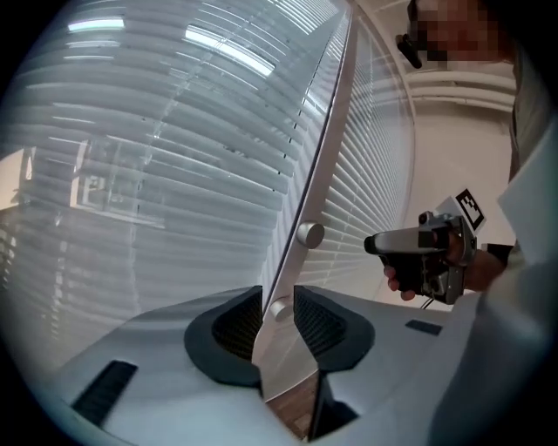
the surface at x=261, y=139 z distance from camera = 14.3 centimetres
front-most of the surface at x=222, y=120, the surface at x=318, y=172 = The surface at x=222, y=120
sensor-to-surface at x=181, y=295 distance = 13.3 centimetres
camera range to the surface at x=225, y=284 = 16.5 centimetres
